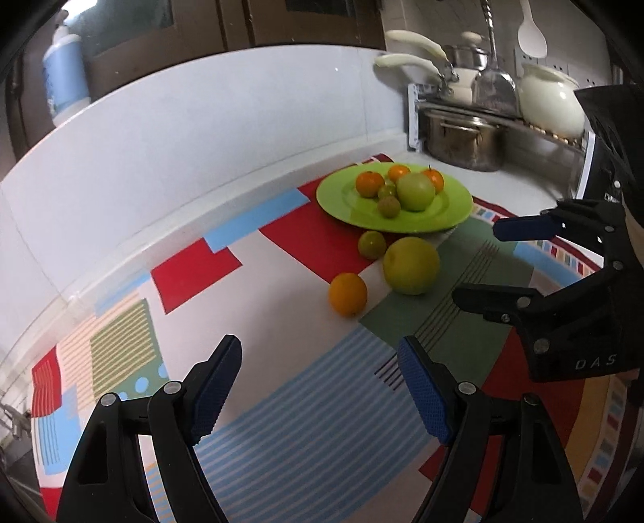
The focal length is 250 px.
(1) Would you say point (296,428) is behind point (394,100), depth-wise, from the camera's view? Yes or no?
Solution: No.
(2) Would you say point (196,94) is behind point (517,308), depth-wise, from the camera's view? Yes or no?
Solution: Yes.
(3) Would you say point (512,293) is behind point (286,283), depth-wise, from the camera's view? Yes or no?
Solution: No.
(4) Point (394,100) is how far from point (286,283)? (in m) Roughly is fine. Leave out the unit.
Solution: 0.47
